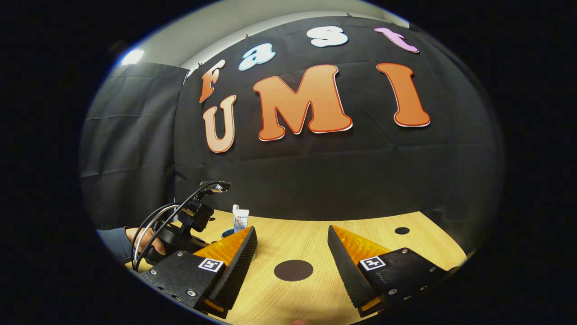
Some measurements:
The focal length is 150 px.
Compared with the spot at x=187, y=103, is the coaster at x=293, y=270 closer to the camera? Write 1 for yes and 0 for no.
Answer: 1
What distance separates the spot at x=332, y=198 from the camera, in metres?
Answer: 0.504 m from the camera.
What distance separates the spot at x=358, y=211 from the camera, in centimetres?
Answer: 47.3 cm, roughly.
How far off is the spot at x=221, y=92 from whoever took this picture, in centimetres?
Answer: It's about 64.9 cm away.
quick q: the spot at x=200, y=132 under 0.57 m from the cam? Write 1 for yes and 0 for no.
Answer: 0
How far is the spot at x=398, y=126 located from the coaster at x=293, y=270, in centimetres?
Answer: About 55.7 cm apart.
